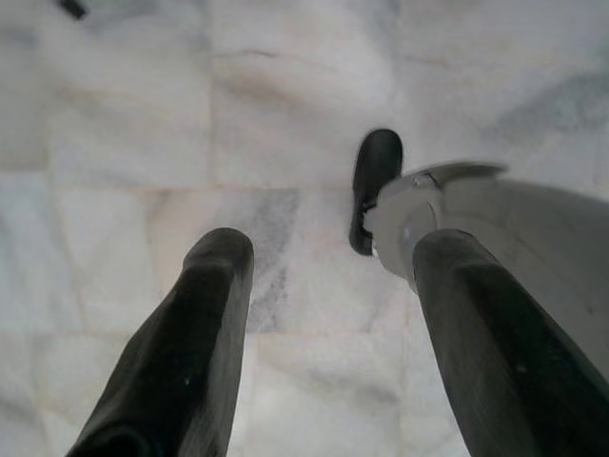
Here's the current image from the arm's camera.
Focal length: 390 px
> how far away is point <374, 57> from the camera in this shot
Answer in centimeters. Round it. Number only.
57
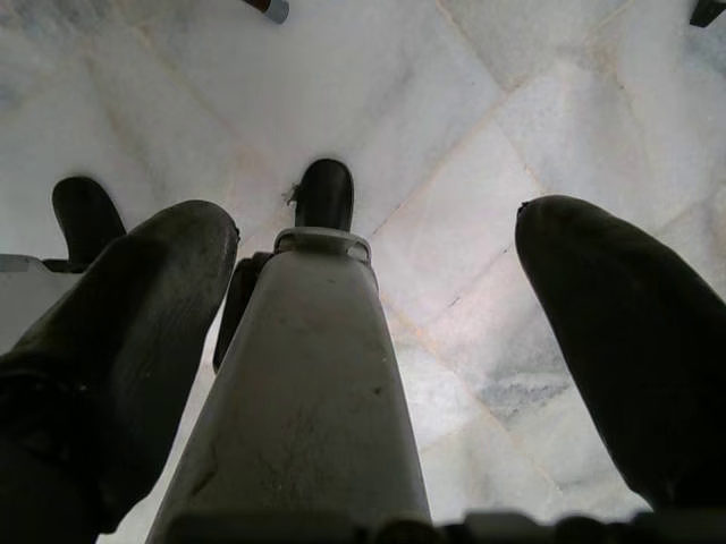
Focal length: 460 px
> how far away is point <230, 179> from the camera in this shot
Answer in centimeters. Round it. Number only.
57
